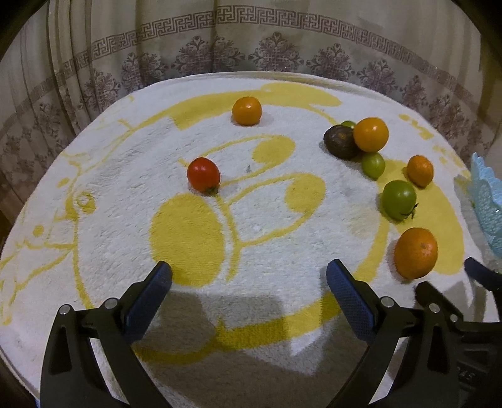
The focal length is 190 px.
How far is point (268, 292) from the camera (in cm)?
10.9
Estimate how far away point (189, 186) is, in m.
0.158
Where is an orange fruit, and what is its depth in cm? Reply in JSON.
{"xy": [370, 132], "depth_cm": 14.7}
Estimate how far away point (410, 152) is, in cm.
20.6
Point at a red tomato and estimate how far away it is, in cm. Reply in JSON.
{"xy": [203, 173], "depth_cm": 13.9}
